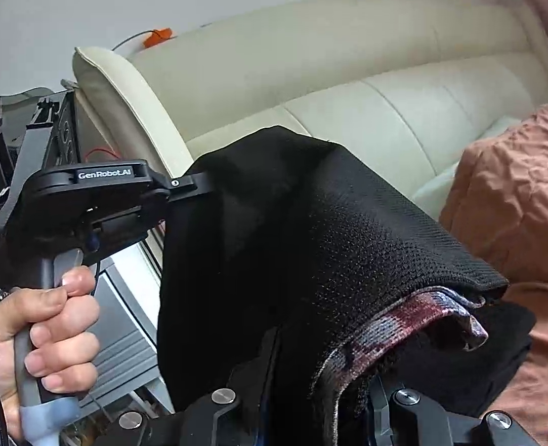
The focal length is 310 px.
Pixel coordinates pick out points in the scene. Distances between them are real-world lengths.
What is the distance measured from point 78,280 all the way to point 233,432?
154 millimetres

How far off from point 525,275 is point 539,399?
0.733 ft

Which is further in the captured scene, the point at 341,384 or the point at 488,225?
the point at 488,225

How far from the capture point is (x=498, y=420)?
51 millimetres

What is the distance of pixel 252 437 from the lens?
0.211 ft

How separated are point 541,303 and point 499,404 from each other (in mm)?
180

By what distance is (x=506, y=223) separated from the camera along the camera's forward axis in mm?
381

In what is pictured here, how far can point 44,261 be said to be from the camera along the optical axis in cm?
17.4

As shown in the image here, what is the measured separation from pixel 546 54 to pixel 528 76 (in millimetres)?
163

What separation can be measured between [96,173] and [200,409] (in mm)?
162

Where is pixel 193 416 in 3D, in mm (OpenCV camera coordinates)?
(-22, 46, 67)

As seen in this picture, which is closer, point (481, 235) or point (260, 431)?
point (260, 431)

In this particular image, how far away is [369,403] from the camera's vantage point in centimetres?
7.0

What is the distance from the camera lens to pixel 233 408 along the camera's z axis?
0.07 metres

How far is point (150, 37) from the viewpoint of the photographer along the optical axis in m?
0.72

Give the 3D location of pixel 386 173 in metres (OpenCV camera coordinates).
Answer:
(0.238, -0.111, 0.651)

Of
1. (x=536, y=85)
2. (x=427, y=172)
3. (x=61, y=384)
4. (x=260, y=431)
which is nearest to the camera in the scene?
(x=260, y=431)

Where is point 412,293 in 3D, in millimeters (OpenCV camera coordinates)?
(38, 19, 81)

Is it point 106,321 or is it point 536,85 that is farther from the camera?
point 536,85

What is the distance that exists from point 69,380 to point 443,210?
0.54m

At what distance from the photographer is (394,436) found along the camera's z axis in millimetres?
60

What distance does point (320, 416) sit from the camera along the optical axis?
7.2cm

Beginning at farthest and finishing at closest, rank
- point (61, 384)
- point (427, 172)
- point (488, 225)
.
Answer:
point (427, 172)
point (488, 225)
point (61, 384)
